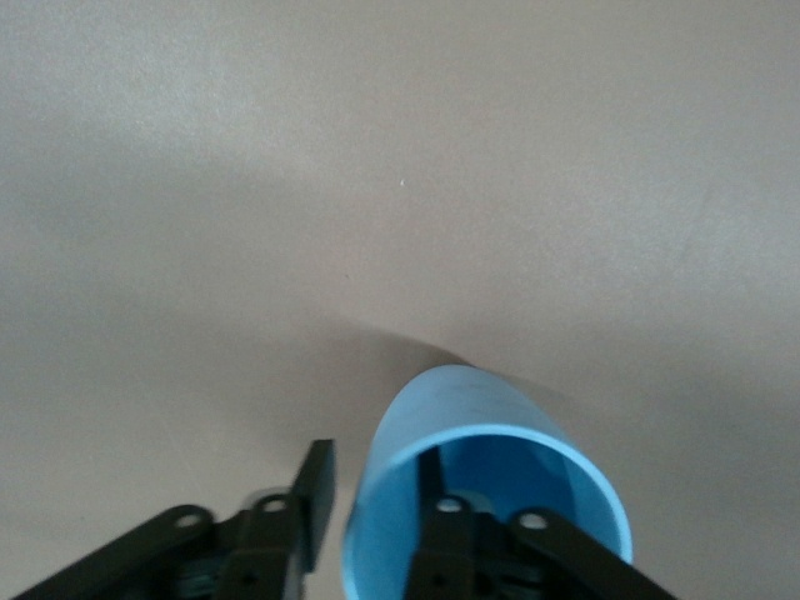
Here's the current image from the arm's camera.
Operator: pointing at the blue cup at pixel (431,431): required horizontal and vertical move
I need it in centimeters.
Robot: right 1.7 cm, then up 3.5 cm
